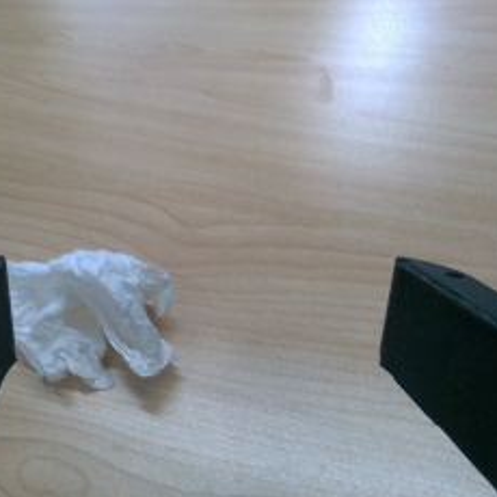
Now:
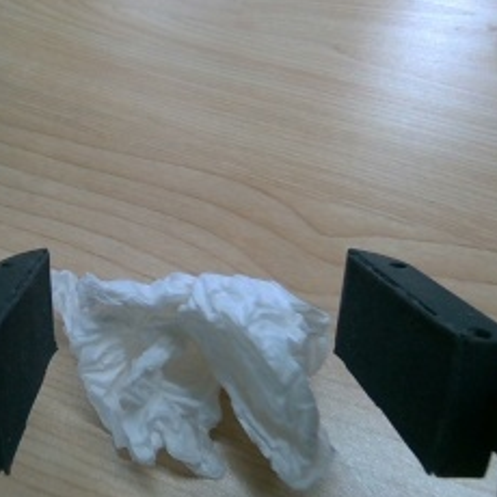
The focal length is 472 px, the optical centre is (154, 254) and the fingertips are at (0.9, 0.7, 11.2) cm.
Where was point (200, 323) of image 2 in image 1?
[75, 280]
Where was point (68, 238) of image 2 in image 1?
[4, 249]
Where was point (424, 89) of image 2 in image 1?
[266, 118]
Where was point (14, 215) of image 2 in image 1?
out of view
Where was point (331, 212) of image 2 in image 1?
[194, 211]
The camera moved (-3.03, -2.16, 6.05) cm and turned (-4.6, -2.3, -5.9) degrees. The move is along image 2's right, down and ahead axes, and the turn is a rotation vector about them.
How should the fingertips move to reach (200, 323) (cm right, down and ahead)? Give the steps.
Same point in image 1: (75, 280)
Lens distortion: small
Without the rotation = (75, 280) rotated by (4.6, 2.3, 5.9) degrees = (94, 235)
Disparity in x = 94 - 200 = -106 px
Pixels from centre = 94 - 154 = -60 px
Depth = (focal length · move right - pixels from centre · move ahead) / disparity = (472 · (-3.03) - (-60) · 6.05) / (-106) = (-1430.16 - (-363)) / (-106) = -1067.16 / (-106) = 10.1 cm
Right of the camera = (x - centre x) · depth / focal length = (200 - 154) · 10.1 / 472 = 1.0 cm
Down from the camera = (y - centre y) · depth / focal length = (323 - 254) · 10.1 / 472 = 1.5 cm
From the fingertips = (right, down, depth) - fingertips = (1.0, 1.5, 10.1) - (0.9, 0.7, 11.2) = (0.1, 0.8, -1.1) cm
Between the fingers? yes
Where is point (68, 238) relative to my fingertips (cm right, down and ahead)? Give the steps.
Same point in image 1: (4, 249)
Lens distortion: small
Without the rotation = (4, 249) rotated by (4.6, 2.3, 5.9) degrees = (27, 197)
Disparity in x = 27 - 68 = -41 px
Pixels from centre = 27 - 154 = -127 px
Depth = (focal length · move right - pixels from centre · move ahead) / disparity = (472 · (-3.03) - (-127) · 6.05) / (-41) = (-1430.16 - (-768.35)) / (-41) = -661.81 / (-41) = 16.1 cm
Right of the camera = (x - centre x) · depth / focal length = (68 - 154) · 16.1 / 472 = -2.9 cm
Down from the camera = (y - centre y) · depth / focal length = (238 - 254) · 16.1 / 472 = -0.5 cm
From the fingertips = (right, down, depth) - fingertips = (-2.9, -0.5, 16.1) - (0.9, 0.7, 11.2) = (-3.8, -1.2, 4.9) cm
Between the fingers? no
